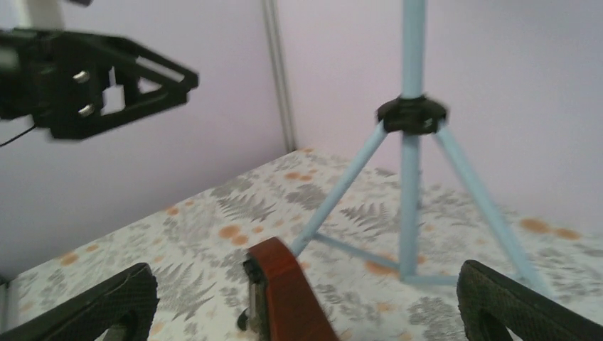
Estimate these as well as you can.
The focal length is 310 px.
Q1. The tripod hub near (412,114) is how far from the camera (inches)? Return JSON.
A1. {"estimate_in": 10.6}

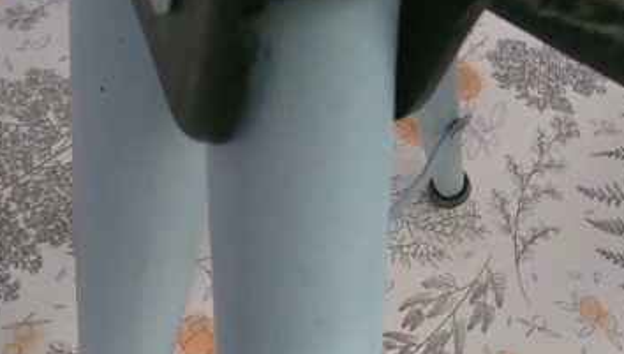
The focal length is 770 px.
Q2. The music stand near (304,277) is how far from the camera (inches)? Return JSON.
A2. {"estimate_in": 2.2}

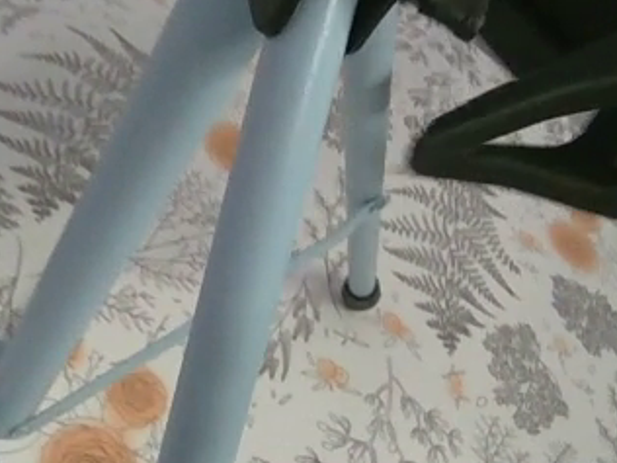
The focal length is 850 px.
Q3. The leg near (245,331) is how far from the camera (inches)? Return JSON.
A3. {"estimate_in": 5.8}

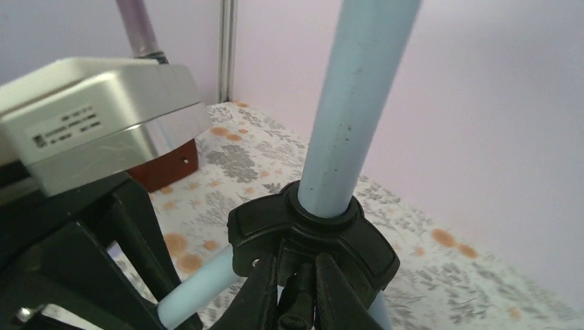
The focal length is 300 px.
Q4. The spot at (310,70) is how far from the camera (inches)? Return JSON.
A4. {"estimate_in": 24.6}

